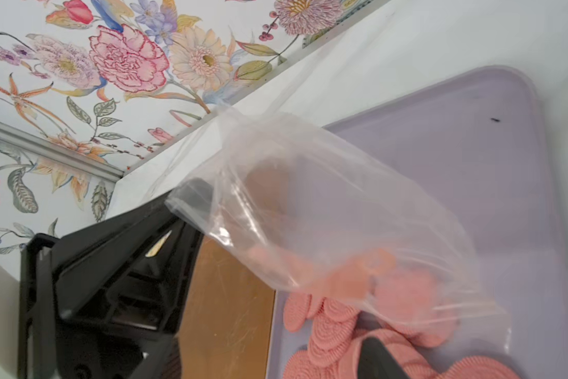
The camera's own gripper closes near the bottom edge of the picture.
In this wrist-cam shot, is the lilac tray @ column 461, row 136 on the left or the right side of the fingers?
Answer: Right
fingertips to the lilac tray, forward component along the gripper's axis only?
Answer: 0.182 m
